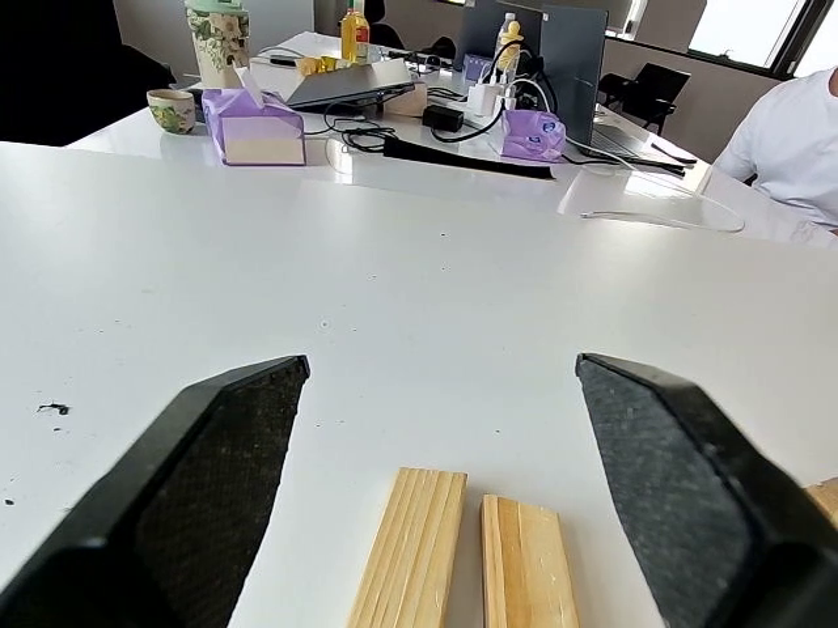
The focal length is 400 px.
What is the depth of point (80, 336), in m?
0.24
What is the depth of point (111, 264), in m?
0.30
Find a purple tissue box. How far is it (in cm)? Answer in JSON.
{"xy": [252, 134], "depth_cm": 47.1}
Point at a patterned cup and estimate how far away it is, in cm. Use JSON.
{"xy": [173, 107], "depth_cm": 50.8}
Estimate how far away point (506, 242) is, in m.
0.45
